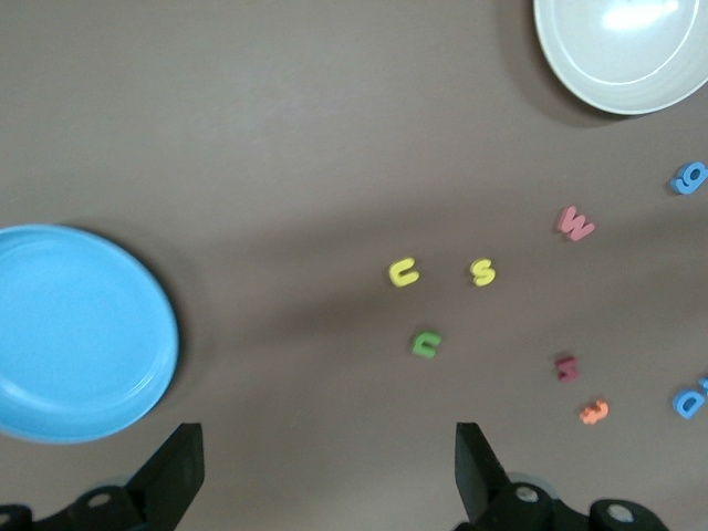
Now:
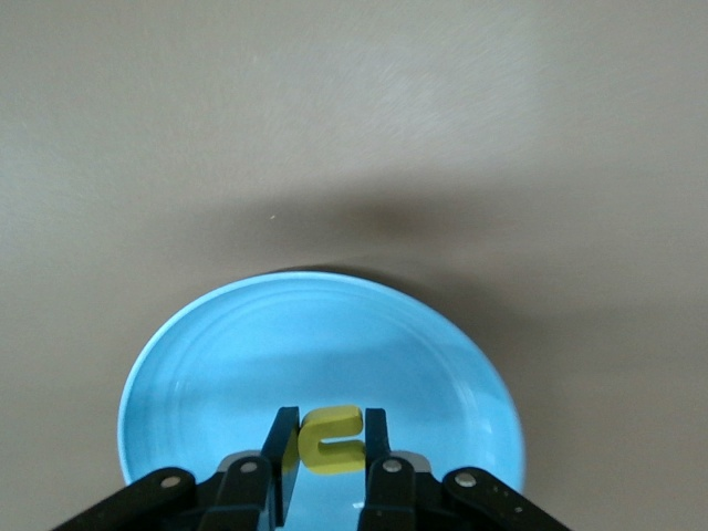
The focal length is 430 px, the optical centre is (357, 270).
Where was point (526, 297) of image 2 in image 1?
[172, 234]
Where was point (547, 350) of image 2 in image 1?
[192, 263]
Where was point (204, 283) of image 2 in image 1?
out of view
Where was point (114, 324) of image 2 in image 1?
out of view
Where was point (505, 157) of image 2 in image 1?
[142, 160]
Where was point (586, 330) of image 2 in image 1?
[210, 249]
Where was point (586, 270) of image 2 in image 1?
[201, 217]
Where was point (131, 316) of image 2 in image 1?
out of view
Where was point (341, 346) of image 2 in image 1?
[71, 272]
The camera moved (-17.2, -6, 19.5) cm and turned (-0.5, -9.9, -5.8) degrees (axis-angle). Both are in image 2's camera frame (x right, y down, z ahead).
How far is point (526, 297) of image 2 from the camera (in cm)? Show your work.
In image 1: (172, 234)
Lens distortion: small
Without the rotation = (172, 234) rotated by (0.5, 9.9, 5.8) degrees = (259, 218)
Shift in x = 259 − 526 = -267 px
Pixels from centre = 259 − 357 = -98 px
Depth = (focal length × move right − pixels from centre × move ahead) ÷ shift = (430 × (-17.2) − (-98) × 19.5) ÷ (-267) = (-7396 − (-1911)) ÷ (-267) = -5485 ÷ (-267) = 20.5 cm
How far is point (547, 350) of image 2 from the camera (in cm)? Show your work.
In image 1: (192, 263)
Lens distortion: small
Without the rotation = (192, 263) rotated by (0.5, 9.9, 5.8) degrees = (274, 247)
Shift in x = 274 − 547 = -273 px
Pixels from centre = 274 − 357 = -83 px
Depth = (focal length × move right − pixels from centre × move ahead) ÷ shift = (430 × (-17.2) − (-83) × 19.5) ÷ (-273) = (-7396 − (-1618.5)) ÷ (-273) = -5777.5 ÷ (-273) = 21.2 cm
